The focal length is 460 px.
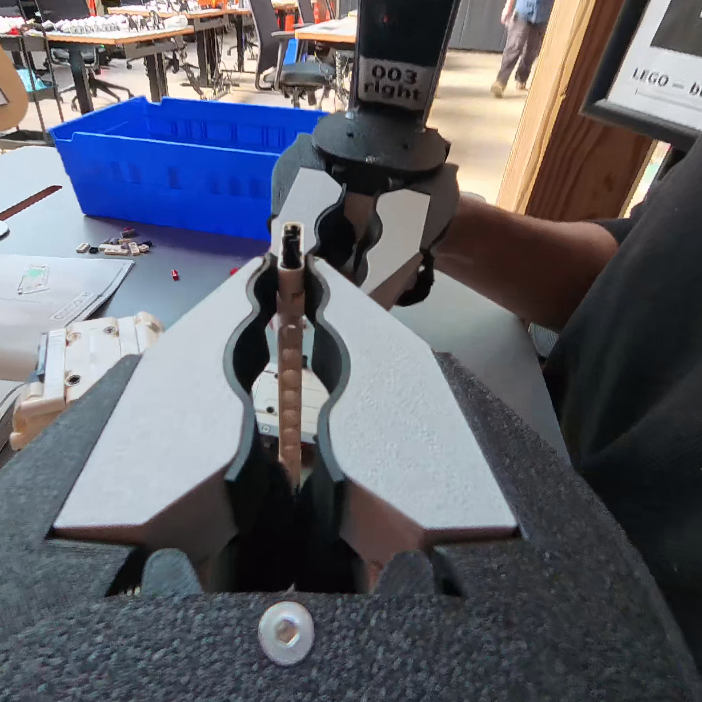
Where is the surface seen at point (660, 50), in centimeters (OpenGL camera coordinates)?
(36.1, 36.2, -56.9)

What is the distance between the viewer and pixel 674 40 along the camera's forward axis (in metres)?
0.554

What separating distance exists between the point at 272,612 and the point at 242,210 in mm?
482

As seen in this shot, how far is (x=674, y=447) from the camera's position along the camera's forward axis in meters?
0.236

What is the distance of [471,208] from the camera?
0.365 meters

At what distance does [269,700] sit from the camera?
0.047 meters

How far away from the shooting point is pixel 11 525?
6.1 cm

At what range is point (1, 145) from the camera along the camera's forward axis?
100.02 inches

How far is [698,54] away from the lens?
543 mm

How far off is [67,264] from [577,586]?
0.491 meters

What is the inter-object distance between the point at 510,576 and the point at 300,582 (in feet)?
0.621

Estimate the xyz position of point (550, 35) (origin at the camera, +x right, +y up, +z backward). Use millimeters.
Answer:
(325, 532, -771)

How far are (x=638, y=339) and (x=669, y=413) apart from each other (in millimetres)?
49

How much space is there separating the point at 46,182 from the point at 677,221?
69.7 cm

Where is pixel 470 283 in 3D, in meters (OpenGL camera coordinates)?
(0.097, 0.062, -0.406)

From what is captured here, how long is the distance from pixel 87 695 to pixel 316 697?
2.3cm

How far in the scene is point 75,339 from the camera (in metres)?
0.206

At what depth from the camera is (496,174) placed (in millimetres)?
3123
